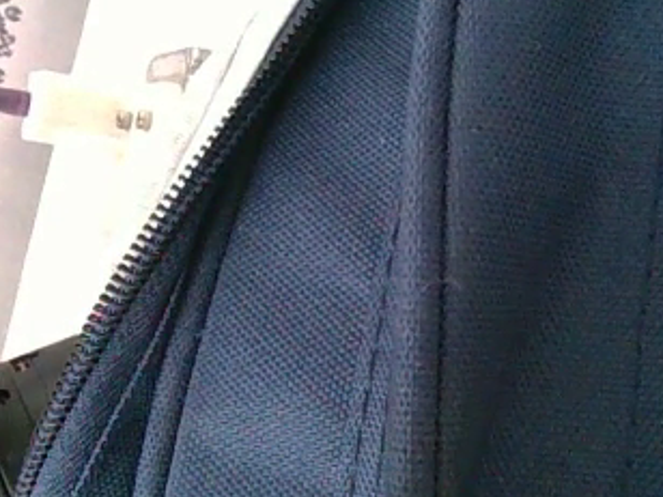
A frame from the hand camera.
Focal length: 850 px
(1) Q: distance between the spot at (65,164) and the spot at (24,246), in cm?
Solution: 11.8 centimetres.
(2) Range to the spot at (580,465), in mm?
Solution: 109 millimetres.
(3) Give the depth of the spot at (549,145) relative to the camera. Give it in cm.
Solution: 10.9 centimetres.
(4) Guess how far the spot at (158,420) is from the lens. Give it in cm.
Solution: 12.5 centimetres.
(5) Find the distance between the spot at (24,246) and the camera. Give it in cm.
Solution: 82.3 centimetres.
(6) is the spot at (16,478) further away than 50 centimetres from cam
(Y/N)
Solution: N.
